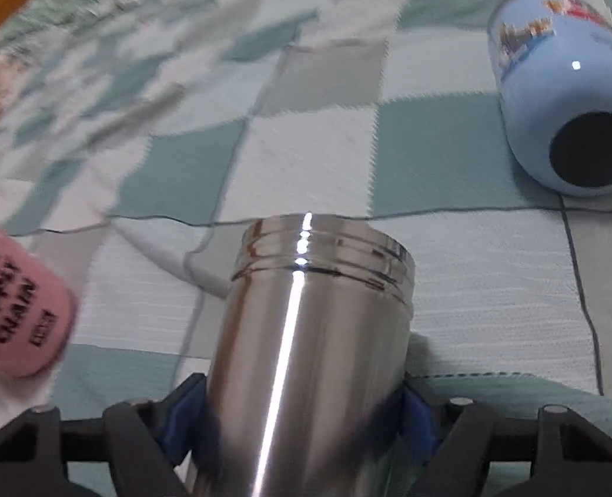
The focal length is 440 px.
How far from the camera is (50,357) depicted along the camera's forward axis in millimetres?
243

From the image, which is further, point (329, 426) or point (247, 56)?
point (247, 56)

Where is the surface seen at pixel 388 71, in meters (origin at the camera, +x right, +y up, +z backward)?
(0.062, 0.135, -0.310)

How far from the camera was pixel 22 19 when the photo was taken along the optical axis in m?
0.965

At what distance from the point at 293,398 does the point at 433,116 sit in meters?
0.219

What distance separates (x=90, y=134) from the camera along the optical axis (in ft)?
1.409

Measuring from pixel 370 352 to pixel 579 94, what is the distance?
13.9 centimetres

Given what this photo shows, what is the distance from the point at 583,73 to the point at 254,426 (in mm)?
180

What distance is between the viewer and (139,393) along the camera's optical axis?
20.6 cm

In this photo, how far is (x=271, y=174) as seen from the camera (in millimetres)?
277

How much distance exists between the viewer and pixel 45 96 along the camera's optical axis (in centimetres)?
64.4

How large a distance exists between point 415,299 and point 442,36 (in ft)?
0.809

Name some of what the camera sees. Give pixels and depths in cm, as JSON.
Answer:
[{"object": "blue cup", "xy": [575, 89], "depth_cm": 14.8}, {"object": "steel cup", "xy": [305, 353], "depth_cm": 10.4}]

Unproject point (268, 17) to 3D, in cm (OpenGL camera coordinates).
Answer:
(-4.1, 26.5, -44.9)

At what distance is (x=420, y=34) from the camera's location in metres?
0.328

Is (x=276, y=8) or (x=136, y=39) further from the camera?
(x=136, y=39)

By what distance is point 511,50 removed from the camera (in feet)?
0.603

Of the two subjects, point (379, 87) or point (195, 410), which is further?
point (379, 87)
